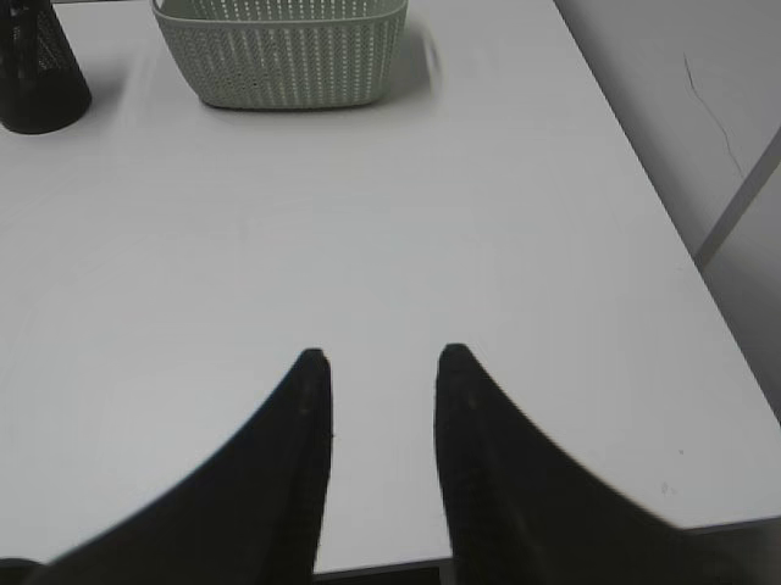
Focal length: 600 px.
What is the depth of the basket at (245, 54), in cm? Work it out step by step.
True size ≈ 17.6 cm
Edges: (172, 54), (394, 54)
Size in pixels = 394 − 172 = 222 px
Depth = focal length × true size ÷ size in pixels = 600 × 17.6 ÷ 222 = 47.6 cm
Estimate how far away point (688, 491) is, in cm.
32.8
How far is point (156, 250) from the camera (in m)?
0.42
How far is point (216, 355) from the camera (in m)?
0.37
